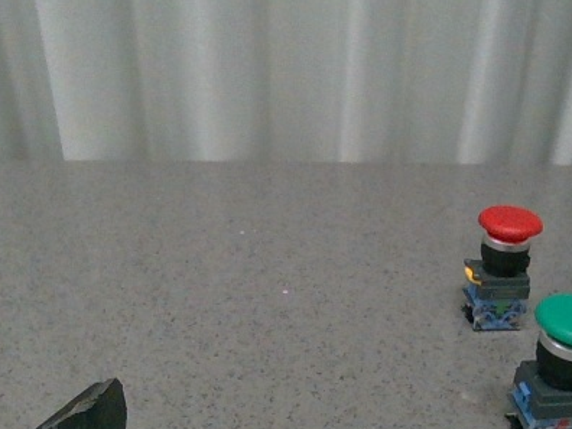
(1) if the hand moves 0.2 meters straight ahead, does it still fall short of the red button at column 507, row 223
Solution: Yes.
(2) Tell me which way, left or right, the TCP should go for the red button at column 507, row 223. Reply in plain English.
Solution: Right.
